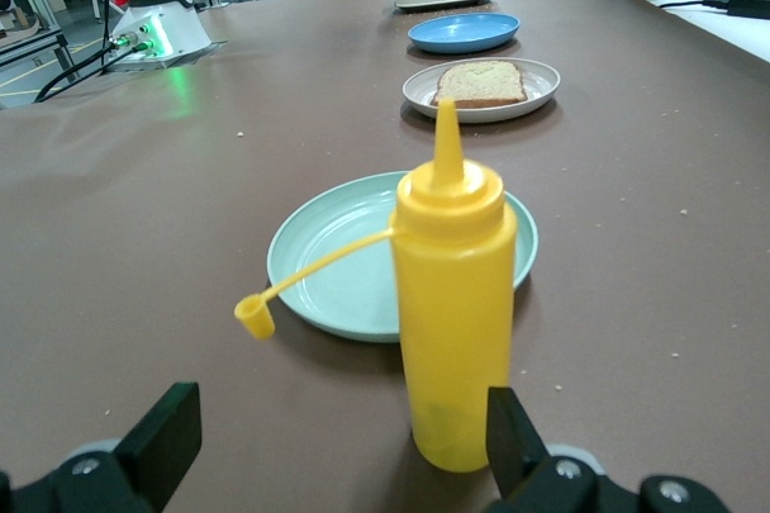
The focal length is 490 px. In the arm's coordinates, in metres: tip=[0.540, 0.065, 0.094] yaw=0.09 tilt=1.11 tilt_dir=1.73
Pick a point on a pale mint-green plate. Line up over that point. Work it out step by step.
Pale mint-green plate: pixel (347, 298)
Spot straight below the gripper: below the picture
Offset right in the picture ~ -0.024 m
Offset up in the picture ~ 0.154 m
Picture right, in the arm's axes = (cos(yaw), sin(yaw)) = (cos(0.09), sin(0.09)) = (0.996, 0.090)
Picture up, in the arm's axes = (-sin(yaw), cos(yaw)) = (-0.090, 0.996)
Move = offset right * picture right + offset up * picture up = -0.024 * (0.996, 0.090) + 0.154 * (-0.090, 0.996) = (-0.038, 0.151) m
New position = tip + move = (0.540, 0.065) + (-0.038, 0.151) = (0.502, 0.216) m
Distance to move = sqrt((-0.038)**2 + 0.151**2) = 0.156 m
Already lined up (within 0.02 m)? 0.156 >= 0.02, so no
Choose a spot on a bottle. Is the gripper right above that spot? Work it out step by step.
Bottle: pixel (451, 222)
Spot straight below the gripper: below the picture
Offset right in the picture ~ 0.041 m
Offset up in the picture ~ 0.028 m
Picture right, in the arm's axes = (cos(yaw), sin(yaw)) = (cos(0.09), sin(0.09)) = (0.996, 0.090)
Picture up, in the arm's axes = (-sin(yaw), cos(yaw)) = (-0.090, 0.996)
Move = offset right * picture right + offset up * picture up = 0.041 * (0.996, 0.090) + 0.028 * (-0.090, 0.996) = (0.038, 0.032) m
New position = tip + move = (0.540, 0.065) + (0.038, 0.032) = (0.578, 0.097) m
Distance to move = sqrt(0.038**2 + 0.032**2) = 0.050 m
Lined up (within 0.02 m)? 0.050 >= 0.02, so no
